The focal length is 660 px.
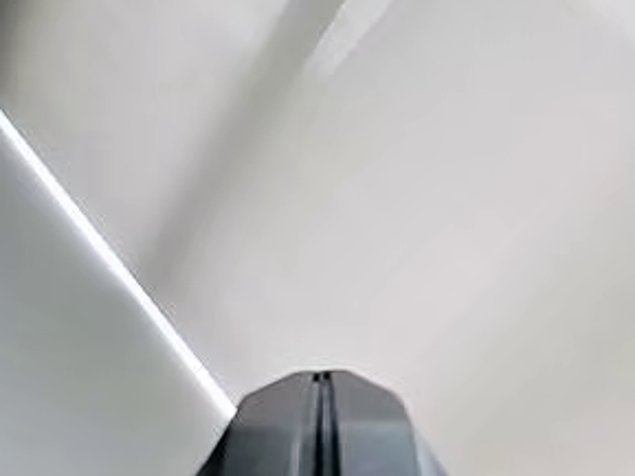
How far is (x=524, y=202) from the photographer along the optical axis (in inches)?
34.82

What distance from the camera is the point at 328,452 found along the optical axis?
6.9 centimetres

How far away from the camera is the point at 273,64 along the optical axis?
101.1cm

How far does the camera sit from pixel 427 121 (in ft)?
3.04

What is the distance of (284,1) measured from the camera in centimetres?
98.9

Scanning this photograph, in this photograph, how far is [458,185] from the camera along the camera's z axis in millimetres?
918

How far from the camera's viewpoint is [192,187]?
110.1 centimetres

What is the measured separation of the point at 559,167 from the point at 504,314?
20.5cm

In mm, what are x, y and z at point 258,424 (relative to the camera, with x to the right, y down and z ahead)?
(-7, 22, 74)

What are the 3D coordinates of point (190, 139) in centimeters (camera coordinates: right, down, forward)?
(-20.6, -15.7, 109.0)

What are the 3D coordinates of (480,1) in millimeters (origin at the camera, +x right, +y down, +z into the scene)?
(205, -297, 881)

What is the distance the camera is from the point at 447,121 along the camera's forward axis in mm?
914

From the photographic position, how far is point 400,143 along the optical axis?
94.5cm
